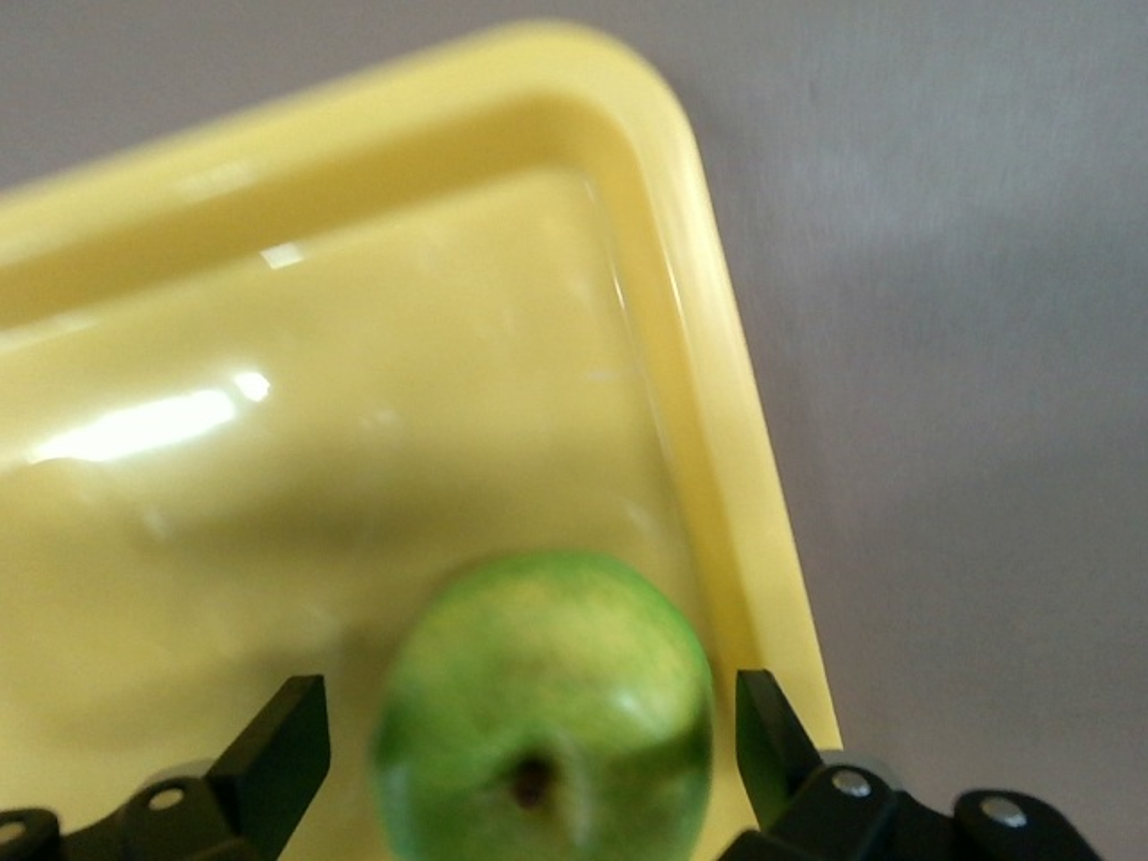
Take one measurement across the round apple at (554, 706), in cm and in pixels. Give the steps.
Actual size: about 6.9 cm
Edge pixels: (382, 706), (713, 706)
Apparent size = 713 - 382 = 331 px
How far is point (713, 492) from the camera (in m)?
0.168
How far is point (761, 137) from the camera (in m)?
0.184
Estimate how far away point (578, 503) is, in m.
0.194
